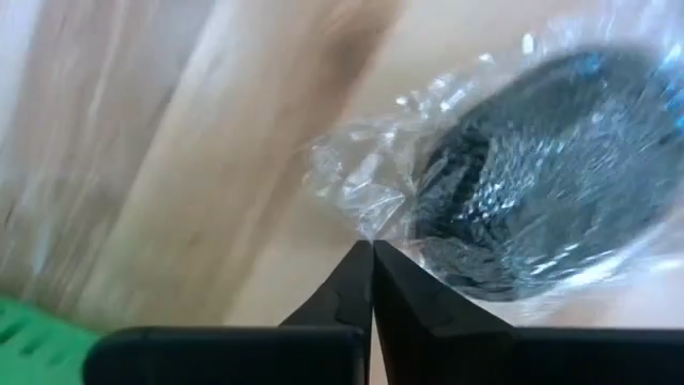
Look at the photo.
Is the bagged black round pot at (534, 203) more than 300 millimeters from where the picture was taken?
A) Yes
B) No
B) No
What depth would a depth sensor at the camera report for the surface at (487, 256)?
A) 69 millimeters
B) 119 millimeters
B) 119 millimeters
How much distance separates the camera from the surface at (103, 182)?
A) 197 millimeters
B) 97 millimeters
B) 97 millimeters
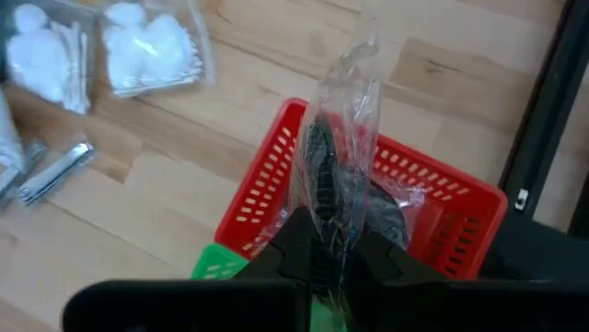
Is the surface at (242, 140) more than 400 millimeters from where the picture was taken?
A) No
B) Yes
A) No
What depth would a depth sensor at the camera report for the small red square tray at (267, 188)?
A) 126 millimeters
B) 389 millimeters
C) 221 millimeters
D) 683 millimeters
C) 221 millimeters
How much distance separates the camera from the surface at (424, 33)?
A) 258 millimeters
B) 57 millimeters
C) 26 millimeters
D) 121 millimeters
A) 258 millimeters
